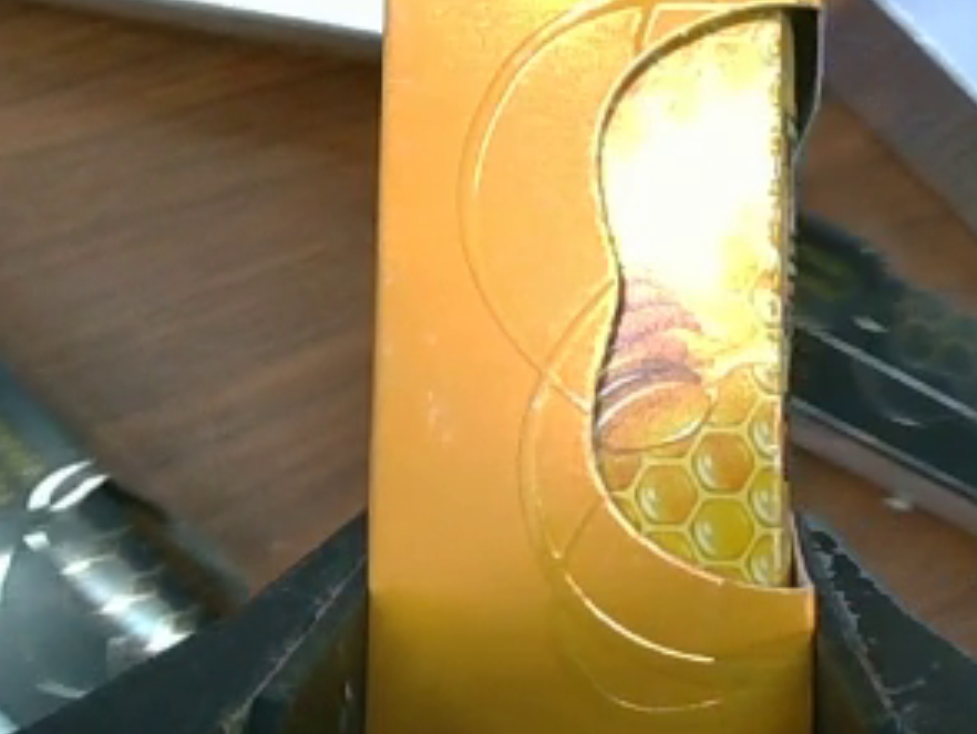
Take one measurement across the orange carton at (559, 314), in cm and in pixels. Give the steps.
Real size ~ 3.5 cm
Opposite edges: (381, 312), (783, 317)
Apparent size = sqrt((783 - 381)**2 + (317 - 312)**2) = 402 px
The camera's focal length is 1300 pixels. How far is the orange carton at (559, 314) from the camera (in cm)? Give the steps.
Depth = focal length * real size / apparent size = 1300 * 3.5 / 402 = 11.3 cm
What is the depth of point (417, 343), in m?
0.113
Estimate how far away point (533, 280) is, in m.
0.112
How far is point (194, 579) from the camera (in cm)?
23.2
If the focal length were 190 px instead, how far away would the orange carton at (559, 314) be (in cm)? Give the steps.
Depth = focal length * real size / apparent size = 190 * 3.5 / 402 = 1.7 cm
